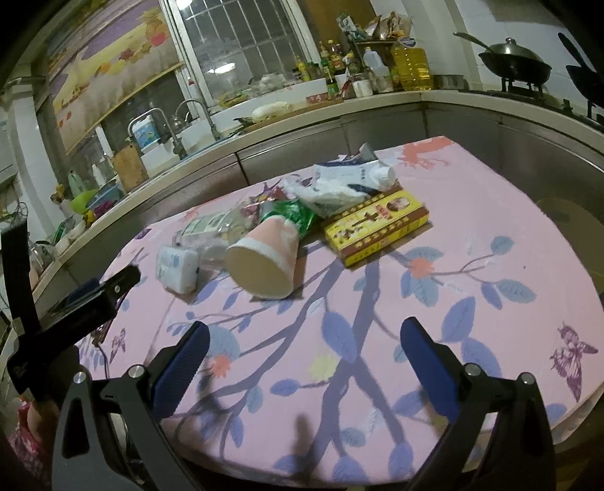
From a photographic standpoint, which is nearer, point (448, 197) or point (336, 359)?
point (336, 359)

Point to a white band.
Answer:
(264,257)

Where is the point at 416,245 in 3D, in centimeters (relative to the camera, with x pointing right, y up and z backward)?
(12.6, 1.4, -23.8)

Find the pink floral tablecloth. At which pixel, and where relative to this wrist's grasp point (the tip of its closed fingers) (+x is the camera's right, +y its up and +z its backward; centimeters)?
[472, 234], offset (19.5, 6.4, -8.8)

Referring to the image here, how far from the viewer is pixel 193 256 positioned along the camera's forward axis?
0.299 m

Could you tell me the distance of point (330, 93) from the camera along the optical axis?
995 mm

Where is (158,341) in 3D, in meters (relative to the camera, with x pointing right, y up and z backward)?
(-0.203, -0.116, -0.262)

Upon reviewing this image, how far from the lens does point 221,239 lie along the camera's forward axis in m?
0.282

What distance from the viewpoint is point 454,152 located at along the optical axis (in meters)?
0.373

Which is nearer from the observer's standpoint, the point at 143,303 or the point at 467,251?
the point at 467,251

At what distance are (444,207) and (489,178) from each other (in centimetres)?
12.7

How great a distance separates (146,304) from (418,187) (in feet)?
1.636

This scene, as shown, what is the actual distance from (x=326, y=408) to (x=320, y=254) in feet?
0.578

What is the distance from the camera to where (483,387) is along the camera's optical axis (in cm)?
5.3

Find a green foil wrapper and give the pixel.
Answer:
(296, 215)

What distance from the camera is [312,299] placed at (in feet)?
0.772

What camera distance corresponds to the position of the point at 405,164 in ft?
1.319

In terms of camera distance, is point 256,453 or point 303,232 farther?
point 303,232

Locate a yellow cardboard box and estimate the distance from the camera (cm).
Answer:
(378, 225), 24.4 cm

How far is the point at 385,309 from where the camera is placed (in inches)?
7.80

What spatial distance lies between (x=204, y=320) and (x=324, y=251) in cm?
17.5
